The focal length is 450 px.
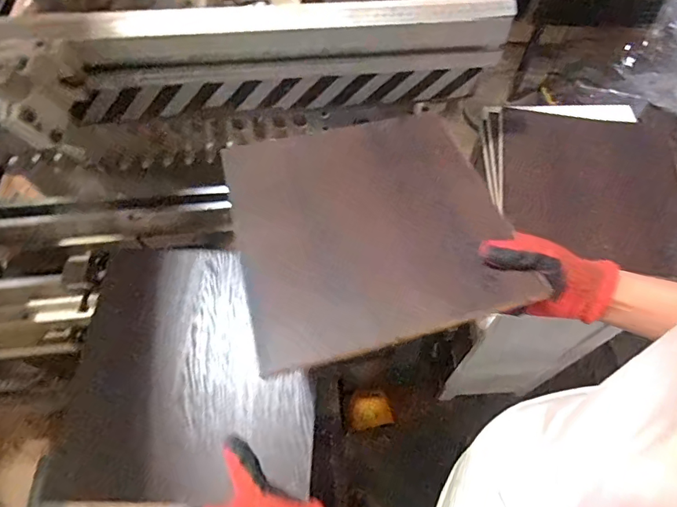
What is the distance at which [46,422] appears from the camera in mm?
1298

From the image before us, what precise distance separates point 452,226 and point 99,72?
447 millimetres

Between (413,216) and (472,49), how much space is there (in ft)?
0.81

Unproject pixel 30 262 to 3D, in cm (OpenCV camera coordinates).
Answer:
(-51.5, 1.3, 81.4)

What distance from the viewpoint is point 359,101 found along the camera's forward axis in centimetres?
62.9

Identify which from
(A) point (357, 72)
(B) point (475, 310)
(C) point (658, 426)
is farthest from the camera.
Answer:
(A) point (357, 72)

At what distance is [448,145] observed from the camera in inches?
20.64

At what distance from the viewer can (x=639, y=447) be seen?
0.25 meters

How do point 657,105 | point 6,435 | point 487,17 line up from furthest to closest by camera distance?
point 657,105, point 6,435, point 487,17

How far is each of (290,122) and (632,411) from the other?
24.09 inches

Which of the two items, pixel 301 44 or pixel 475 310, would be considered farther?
pixel 301 44

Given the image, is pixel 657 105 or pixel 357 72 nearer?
pixel 357 72

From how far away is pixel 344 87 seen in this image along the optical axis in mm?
596

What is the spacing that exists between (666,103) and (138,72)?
234.4cm

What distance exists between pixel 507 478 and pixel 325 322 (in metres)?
0.23

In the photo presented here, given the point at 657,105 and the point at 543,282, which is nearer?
the point at 543,282

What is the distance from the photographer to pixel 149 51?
0.54m

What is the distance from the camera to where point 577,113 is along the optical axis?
854 millimetres

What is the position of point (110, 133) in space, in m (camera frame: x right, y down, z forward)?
(-0.317, -0.170, 0.663)

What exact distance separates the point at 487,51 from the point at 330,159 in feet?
0.81

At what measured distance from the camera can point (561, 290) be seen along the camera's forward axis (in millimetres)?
421

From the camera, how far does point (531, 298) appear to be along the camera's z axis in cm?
40.6

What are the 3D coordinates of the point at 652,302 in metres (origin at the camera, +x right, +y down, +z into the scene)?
(0.305, 0.047, 0.412)
